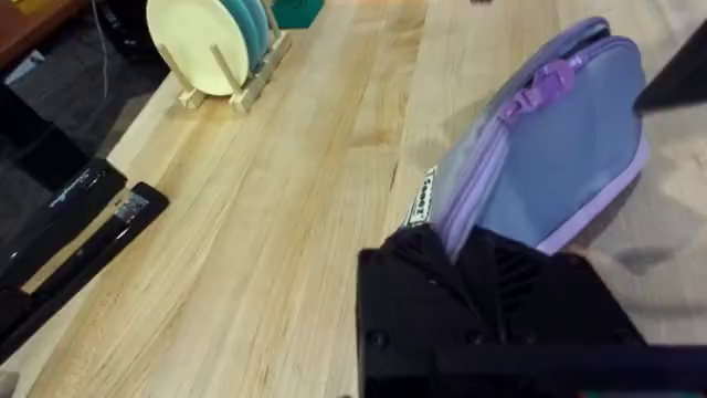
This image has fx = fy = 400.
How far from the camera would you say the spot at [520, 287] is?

Approximately 132 mm.

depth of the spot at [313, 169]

Around 355 mm.

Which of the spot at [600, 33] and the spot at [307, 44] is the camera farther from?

The spot at [307, 44].

